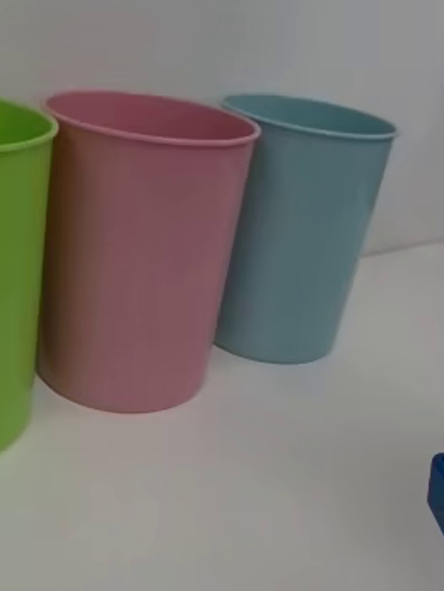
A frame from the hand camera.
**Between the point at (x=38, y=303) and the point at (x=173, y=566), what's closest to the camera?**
Comparing the point at (x=38, y=303) with the point at (x=173, y=566), the nearer to the camera is the point at (x=173, y=566).

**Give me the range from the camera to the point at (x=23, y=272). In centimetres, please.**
Along the camera's viewing axis, the point at (x=23, y=272) is 42.5 centimeters out.

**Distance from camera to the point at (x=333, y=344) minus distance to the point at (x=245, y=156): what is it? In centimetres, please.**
With the point at (x=245, y=156) set to zero depth, the point at (x=333, y=344) sits at 21.1 centimeters.

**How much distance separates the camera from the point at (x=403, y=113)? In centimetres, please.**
The point at (x=403, y=113) is at a depth of 86.8 centimeters.

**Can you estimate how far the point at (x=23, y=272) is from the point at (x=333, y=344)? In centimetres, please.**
The Euclidean distance from the point at (x=333, y=344) to the point at (x=23, y=272) measures 37.0 centimeters.

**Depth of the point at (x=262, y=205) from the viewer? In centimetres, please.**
From the viewpoint of this photo, the point at (x=262, y=205) is 58.6 centimeters away.

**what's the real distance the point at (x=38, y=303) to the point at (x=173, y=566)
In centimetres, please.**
As the crow flies, the point at (x=38, y=303) to the point at (x=173, y=566) is 21.4 centimeters.

